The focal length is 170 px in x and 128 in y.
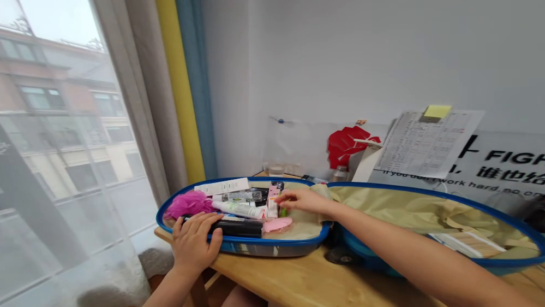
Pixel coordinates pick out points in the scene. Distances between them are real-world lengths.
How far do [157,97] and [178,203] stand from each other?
1.496 ft

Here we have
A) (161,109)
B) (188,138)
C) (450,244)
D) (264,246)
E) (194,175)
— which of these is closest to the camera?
(264,246)

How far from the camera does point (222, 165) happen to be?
2.955 feet

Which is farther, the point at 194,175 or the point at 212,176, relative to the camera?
the point at 212,176

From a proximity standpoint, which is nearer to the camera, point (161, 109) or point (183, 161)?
point (161, 109)

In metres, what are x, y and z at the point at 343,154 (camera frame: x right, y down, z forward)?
(0.312, 0.007, 0.768)

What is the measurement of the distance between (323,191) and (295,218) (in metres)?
0.128

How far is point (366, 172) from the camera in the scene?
2.308 feet

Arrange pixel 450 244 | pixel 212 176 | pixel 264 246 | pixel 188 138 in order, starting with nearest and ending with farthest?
pixel 264 246
pixel 450 244
pixel 188 138
pixel 212 176

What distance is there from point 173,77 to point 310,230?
711 millimetres

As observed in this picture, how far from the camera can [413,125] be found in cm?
63.3

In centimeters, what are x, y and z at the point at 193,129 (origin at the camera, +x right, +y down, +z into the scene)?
(-31.7, -12.4, 69.8)

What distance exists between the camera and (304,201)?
34.4 centimetres

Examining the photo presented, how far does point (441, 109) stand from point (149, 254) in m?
1.581

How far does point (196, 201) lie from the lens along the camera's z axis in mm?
425

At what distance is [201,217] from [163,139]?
458mm

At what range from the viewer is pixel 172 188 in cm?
72.4

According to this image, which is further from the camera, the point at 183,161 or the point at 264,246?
the point at 183,161

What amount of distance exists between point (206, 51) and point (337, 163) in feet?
2.616

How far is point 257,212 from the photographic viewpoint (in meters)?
0.411

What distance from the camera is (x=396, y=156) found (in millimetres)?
684

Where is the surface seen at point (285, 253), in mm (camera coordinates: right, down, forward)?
(25, 261, 320)

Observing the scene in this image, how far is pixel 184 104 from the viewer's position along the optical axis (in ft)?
2.078
